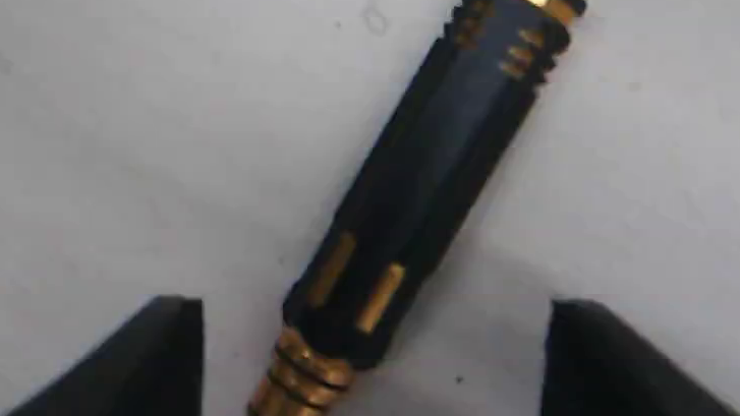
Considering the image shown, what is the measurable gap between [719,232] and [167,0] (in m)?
0.101

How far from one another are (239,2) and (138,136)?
30 millimetres

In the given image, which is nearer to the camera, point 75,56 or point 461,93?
point 461,93

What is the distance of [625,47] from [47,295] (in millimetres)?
110

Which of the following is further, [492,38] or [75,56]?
[75,56]

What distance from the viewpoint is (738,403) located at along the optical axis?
5.85 inches

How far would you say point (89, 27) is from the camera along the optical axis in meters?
0.162

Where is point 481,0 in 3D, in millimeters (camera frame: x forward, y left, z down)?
(137, -17, -32)

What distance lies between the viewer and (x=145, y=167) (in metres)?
0.161

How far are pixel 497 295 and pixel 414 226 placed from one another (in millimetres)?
23

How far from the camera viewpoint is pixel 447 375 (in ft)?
0.509

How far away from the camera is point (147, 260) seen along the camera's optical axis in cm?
16.2

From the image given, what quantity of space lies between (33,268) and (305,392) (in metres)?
0.058

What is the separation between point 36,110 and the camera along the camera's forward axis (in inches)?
6.46

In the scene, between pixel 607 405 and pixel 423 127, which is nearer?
pixel 607 405

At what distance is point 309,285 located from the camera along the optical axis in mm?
145

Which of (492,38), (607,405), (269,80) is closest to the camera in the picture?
(607,405)

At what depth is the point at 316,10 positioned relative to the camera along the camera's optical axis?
0.512 ft

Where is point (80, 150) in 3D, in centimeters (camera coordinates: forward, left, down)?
(16.3, 5.2, -1.0)

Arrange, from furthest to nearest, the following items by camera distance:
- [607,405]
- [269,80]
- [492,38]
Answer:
[269,80] → [492,38] → [607,405]

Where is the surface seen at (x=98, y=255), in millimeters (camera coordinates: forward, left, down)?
(163, 49, 9)

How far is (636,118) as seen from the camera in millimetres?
149

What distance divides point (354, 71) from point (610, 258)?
0.053 m
